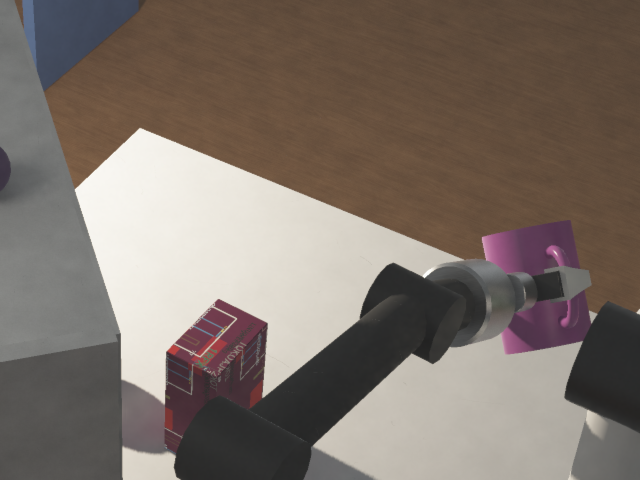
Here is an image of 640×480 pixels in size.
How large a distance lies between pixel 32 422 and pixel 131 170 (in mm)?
1092

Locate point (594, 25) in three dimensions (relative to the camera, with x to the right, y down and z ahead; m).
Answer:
(0.727, -0.568, 4.058)

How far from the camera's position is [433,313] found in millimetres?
1156

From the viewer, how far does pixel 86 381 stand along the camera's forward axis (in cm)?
97.2

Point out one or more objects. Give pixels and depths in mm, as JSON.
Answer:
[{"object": "mug", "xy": [532, 260], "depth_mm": 1399}]

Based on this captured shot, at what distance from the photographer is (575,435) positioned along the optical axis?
176.4 centimetres

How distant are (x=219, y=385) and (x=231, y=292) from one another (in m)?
0.32

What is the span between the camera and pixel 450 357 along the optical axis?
1.84m

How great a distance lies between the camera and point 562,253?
4.510 feet

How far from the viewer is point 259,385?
5.565 feet

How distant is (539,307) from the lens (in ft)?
4.58

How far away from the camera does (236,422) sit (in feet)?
3.02

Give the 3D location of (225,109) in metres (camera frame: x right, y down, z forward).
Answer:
(-0.226, -0.312, 3.664)

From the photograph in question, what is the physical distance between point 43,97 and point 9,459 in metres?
0.28

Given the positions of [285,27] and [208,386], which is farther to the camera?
[285,27]

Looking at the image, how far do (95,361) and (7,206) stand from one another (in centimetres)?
14.6

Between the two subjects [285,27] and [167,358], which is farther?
[285,27]

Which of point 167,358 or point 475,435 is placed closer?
point 167,358
